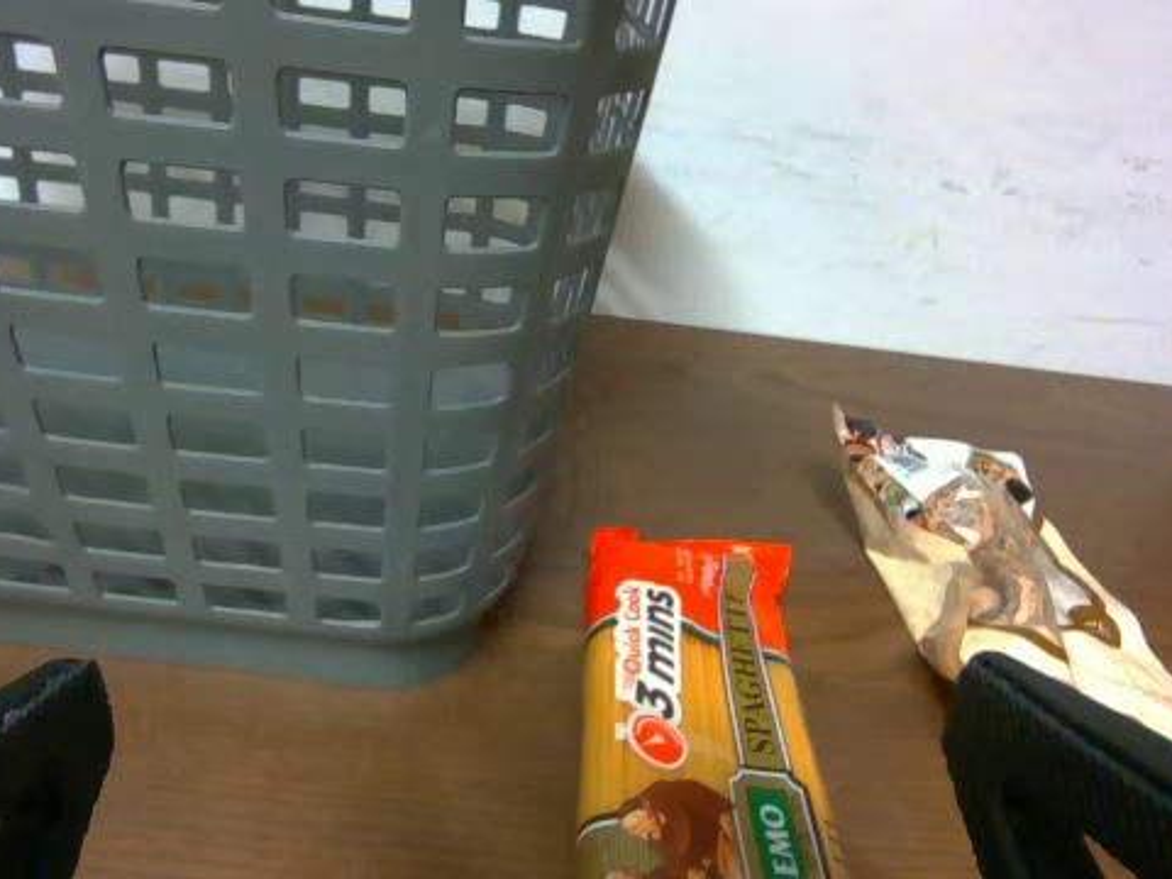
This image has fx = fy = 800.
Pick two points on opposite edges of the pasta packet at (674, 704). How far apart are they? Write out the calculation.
Physical size ≈ 7.7 cm
Endpoints: (584, 704), (799, 704)
Size in the image = 799 - 584 = 215 px
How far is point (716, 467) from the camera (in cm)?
45.4
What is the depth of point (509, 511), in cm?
25.8
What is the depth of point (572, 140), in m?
0.177
